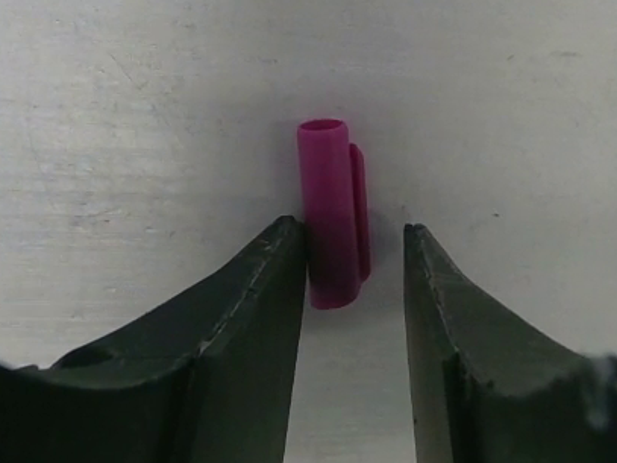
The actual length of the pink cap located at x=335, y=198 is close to 4.4cm.
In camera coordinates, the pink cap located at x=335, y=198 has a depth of 14.1cm.
